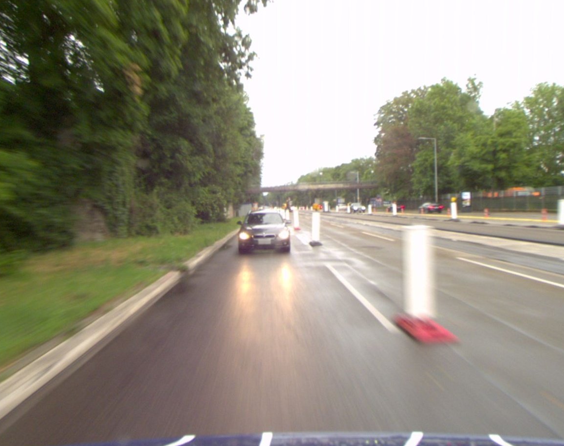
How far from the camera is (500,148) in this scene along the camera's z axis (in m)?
49.5

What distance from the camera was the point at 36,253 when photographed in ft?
36.5

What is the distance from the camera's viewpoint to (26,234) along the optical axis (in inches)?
435

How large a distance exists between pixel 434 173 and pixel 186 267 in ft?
207

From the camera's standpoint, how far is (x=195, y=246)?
1516 cm

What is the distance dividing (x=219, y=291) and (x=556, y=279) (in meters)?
6.29

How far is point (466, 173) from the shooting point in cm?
5753

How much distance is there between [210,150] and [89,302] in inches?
651

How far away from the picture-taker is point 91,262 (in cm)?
1141

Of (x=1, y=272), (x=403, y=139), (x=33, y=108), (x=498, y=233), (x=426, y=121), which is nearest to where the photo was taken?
(x=1, y=272)

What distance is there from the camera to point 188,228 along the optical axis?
21.6 meters

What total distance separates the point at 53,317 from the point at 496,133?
53.7 meters

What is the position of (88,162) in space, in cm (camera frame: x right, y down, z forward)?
(-556, -175, 1247)

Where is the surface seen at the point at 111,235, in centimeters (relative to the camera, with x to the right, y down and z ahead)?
(-615, 43, 1573)

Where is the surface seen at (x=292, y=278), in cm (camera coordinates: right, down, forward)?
(20, 116, 940)

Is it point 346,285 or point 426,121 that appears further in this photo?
point 426,121

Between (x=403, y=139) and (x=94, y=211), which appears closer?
(x=94, y=211)

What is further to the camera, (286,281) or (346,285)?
(286,281)

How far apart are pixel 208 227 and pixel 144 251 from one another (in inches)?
611

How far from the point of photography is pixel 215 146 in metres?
25.4

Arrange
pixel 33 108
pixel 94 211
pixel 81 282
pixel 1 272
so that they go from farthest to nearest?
pixel 94 211, pixel 33 108, pixel 81 282, pixel 1 272

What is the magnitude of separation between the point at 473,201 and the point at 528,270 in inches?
2109

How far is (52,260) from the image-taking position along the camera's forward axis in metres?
11.1
